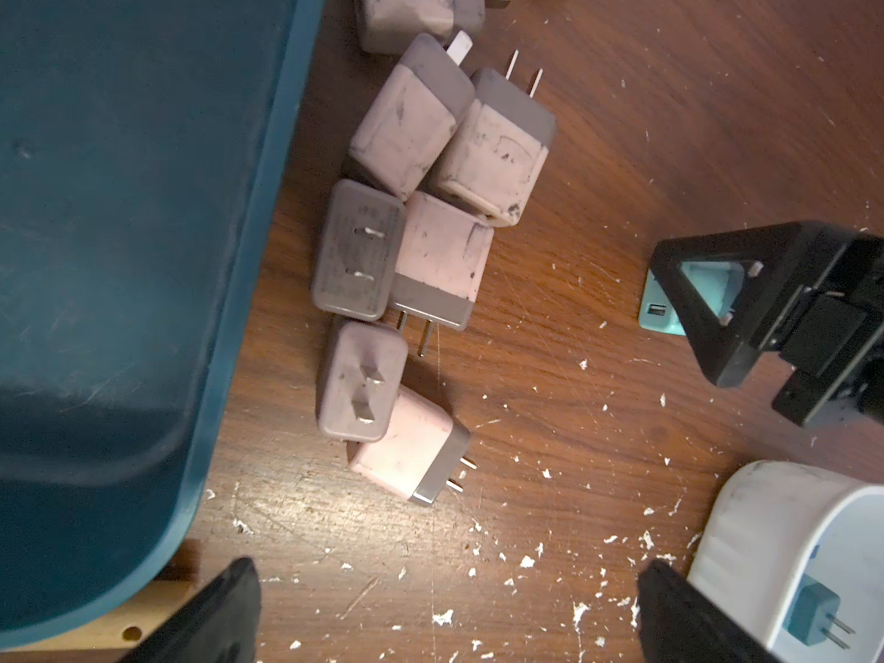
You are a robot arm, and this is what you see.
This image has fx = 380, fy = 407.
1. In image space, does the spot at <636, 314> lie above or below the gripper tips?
above
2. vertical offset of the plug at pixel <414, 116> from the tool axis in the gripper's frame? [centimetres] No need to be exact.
up 9 centimetres
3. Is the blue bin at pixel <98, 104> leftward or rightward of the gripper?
left
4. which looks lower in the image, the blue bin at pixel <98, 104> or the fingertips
the fingertips
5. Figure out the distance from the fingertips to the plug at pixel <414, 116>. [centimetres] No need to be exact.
about 13 centimetres
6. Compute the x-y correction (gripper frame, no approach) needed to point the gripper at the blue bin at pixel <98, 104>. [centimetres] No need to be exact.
left 12 centimetres / up 9 centimetres
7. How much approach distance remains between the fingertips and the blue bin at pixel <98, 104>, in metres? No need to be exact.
about 0.09 metres
